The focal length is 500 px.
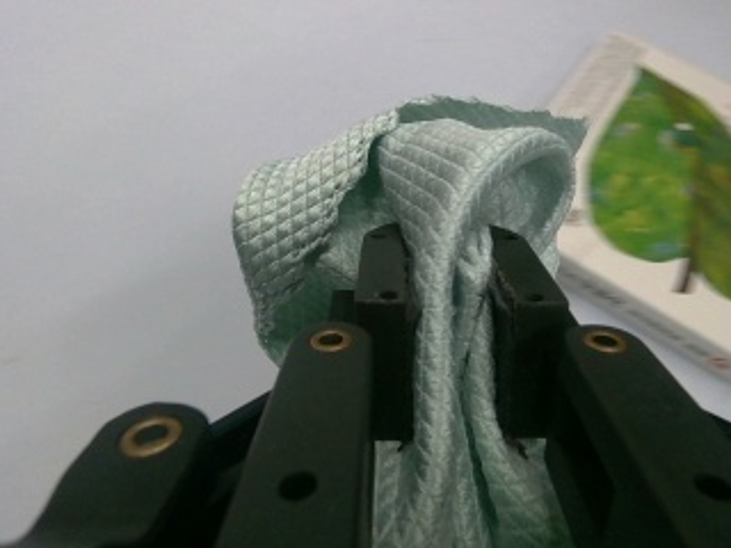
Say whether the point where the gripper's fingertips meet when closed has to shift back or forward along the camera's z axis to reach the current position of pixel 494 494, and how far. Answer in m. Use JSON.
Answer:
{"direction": "back", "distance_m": 0.030}

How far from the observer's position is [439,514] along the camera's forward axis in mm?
82

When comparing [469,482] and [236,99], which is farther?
[236,99]

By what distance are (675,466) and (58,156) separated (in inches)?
10.31

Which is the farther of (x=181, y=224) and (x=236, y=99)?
(x=236, y=99)

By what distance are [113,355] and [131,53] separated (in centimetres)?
17.0

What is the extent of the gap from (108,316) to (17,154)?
0.097 m

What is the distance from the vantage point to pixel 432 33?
0.964ft

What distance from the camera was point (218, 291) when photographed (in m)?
0.204

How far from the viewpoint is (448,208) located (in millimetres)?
88

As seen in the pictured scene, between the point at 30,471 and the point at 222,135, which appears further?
the point at 222,135

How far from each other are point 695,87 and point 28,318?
1.133 ft

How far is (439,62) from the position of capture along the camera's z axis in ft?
0.921

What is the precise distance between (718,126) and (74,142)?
324mm

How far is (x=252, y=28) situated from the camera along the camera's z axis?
0.940 feet

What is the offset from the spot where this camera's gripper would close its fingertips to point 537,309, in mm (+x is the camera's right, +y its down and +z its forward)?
(7, 3, -35)

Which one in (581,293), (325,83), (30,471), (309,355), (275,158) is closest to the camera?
(309,355)

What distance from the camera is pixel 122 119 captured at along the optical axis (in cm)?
24.7

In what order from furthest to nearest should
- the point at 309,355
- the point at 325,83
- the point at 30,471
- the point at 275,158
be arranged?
the point at 325,83 → the point at 275,158 → the point at 30,471 → the point at 309,355

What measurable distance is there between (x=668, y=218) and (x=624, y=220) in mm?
22

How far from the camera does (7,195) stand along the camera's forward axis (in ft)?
0.732

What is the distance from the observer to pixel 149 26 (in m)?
0.283

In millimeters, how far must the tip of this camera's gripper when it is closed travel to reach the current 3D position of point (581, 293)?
122

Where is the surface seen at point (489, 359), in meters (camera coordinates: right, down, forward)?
(0.023, 0.016, 0.089)

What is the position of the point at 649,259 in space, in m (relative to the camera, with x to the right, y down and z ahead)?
(0.122, -0.006, 0.202)

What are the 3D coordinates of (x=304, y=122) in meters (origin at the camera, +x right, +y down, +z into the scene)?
(-0.030, -0.076, 0.252)

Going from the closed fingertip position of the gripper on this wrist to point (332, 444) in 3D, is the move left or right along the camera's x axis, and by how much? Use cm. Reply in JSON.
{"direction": "left", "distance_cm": 2.3}
